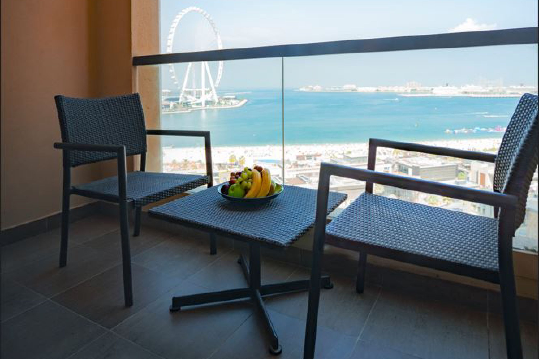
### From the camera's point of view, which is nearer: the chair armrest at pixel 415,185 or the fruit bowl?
chair armrest

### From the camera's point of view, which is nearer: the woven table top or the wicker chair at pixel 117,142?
woven table top

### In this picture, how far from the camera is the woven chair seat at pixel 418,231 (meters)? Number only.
1.60

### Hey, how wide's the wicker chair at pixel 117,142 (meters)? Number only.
0.66

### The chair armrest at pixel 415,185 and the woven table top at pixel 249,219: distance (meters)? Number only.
0.57

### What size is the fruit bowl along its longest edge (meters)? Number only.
0.22

